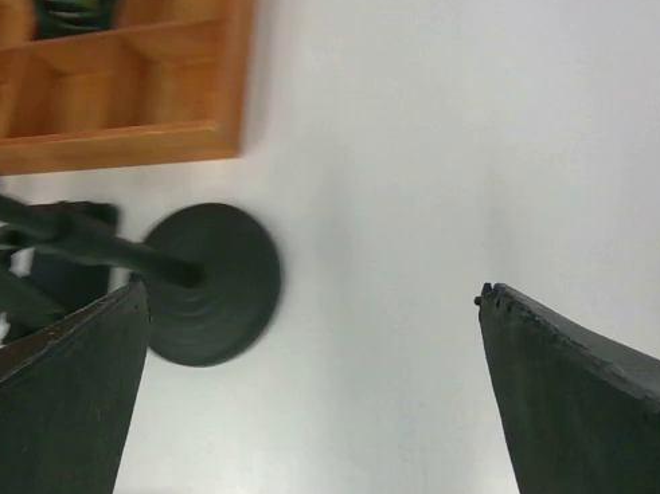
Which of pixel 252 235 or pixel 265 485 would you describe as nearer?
pixel 265 485

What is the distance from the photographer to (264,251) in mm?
382

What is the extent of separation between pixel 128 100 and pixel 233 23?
0.100 metres

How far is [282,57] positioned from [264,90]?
0.102ft

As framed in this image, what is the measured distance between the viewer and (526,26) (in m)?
0.398

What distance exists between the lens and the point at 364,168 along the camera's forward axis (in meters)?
0.396

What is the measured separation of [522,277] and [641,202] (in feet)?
0.275

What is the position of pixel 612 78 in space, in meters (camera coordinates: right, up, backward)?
(0.182, 0.109, -0.373)

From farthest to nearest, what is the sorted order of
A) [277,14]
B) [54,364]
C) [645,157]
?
1. [277,14]
2. [645,157]
3. [54,364]

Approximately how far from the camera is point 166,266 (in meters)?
0.356

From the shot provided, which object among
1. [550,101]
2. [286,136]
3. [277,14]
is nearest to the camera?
[550,101]

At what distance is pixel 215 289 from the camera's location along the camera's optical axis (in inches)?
15.00

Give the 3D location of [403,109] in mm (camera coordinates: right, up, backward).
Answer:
(51, 96, -402)

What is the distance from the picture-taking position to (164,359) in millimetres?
386

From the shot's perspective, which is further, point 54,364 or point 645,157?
point 645,157

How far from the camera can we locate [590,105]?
1.219 feet

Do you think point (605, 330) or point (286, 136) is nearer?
point (605, 330)

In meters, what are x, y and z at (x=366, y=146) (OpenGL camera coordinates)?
(0.025, 0.069, -0.401)

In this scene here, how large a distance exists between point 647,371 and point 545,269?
0.895 ft

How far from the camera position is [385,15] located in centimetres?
42.8

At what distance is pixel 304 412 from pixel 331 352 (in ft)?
0.131

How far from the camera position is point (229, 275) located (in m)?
0.380

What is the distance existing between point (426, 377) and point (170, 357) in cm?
16.7
